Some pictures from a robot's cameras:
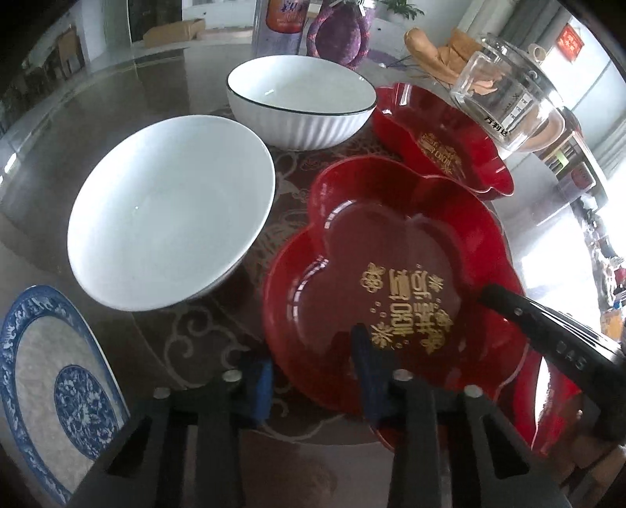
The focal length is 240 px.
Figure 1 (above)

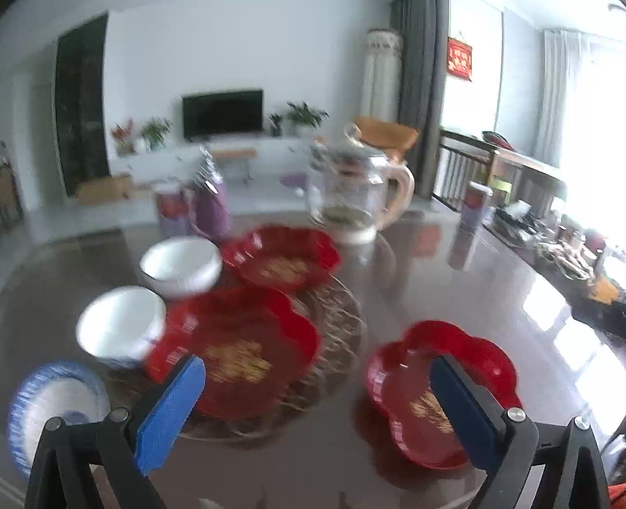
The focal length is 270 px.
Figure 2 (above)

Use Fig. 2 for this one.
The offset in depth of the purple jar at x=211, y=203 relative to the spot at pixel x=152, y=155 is -77.0 inches.
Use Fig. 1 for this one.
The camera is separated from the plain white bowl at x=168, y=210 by 4.8 inches.
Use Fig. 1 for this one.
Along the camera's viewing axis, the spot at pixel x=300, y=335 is 5.0 inches out.
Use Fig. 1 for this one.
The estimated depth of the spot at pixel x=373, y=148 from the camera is 8.1 inches.
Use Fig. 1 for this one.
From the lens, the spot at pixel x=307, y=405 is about 4.8 inches away.
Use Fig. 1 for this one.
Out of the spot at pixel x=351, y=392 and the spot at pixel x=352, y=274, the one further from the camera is the spot at pixel x=352, y=274.
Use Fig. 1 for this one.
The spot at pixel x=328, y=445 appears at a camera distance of 4.4 inches.
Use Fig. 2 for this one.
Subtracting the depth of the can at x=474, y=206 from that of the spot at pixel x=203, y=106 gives 70.6 inches.
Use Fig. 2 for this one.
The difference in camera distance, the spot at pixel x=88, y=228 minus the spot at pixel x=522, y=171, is -24.5 inches.
